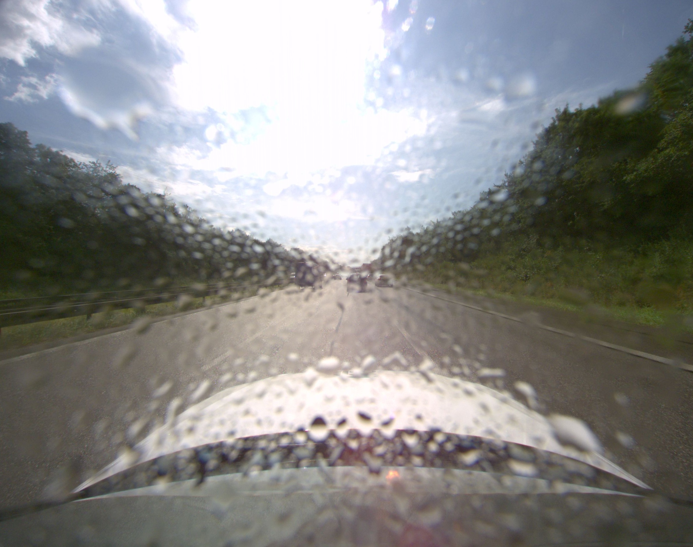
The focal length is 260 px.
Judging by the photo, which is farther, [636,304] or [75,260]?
[75,260]

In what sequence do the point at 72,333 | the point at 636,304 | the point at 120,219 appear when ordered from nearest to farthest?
1. the point at 72,333
2. the point at 636,304
3. the point at 120,219

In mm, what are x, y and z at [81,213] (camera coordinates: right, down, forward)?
(-40511, -8686, 38890)

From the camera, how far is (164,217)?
45.4m

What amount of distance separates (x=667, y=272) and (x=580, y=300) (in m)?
3.11

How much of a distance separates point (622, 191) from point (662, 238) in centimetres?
351

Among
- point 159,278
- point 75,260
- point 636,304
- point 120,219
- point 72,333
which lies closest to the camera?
point 72,333

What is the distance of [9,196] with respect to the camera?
1220 inches

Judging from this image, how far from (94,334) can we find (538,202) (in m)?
25.4

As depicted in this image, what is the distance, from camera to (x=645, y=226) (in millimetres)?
14712

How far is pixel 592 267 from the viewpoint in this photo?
14.5m

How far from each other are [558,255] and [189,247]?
66666 millimetres

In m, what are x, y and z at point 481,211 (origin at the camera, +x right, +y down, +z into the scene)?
(19.84, -9.10, 39.49)

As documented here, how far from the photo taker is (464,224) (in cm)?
3561

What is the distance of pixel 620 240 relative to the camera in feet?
51.6

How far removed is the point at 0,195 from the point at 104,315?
39643mm

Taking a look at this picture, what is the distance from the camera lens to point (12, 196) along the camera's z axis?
2944 centimetres

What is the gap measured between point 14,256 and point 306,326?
130ft

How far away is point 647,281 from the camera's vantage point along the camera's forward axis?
1077cm

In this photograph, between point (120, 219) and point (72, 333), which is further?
point (120, 219)

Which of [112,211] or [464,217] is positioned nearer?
[464,217]

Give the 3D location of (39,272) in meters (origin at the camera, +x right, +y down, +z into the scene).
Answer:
(-34.33, 0.05, 28.56)

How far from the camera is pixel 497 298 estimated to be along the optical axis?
50.0ft
